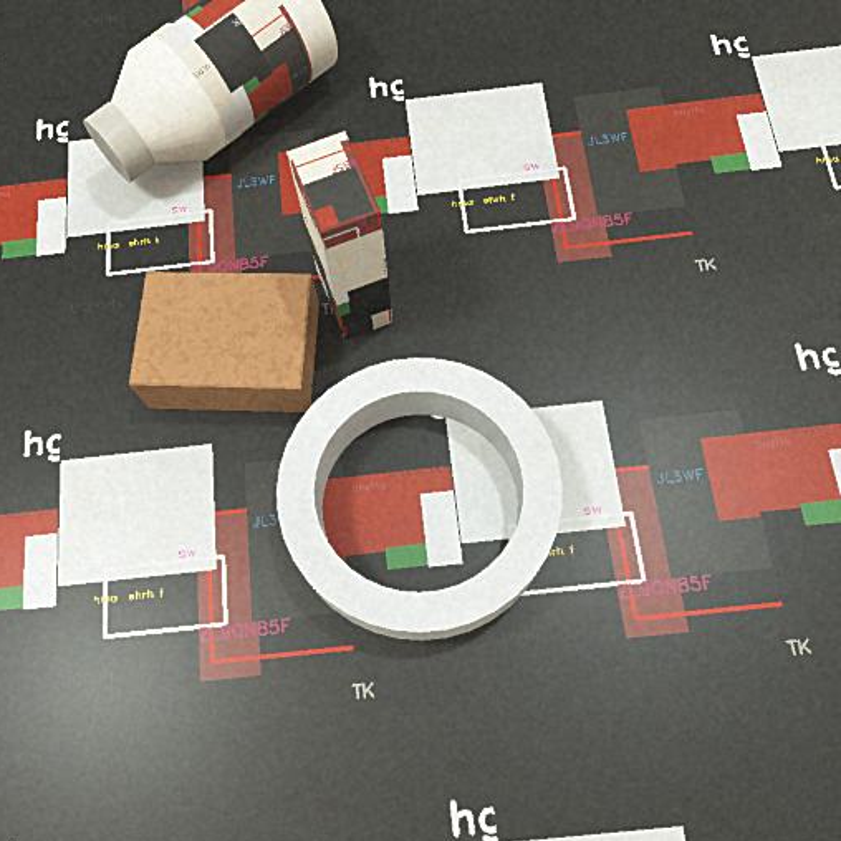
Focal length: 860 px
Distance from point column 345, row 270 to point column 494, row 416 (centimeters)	8 cm
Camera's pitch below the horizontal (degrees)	69°
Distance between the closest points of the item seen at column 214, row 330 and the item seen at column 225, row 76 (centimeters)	5 cm
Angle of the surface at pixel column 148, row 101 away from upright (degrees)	51°
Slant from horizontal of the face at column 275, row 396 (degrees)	89°
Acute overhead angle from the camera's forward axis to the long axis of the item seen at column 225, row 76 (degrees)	51°
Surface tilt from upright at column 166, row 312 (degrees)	90°
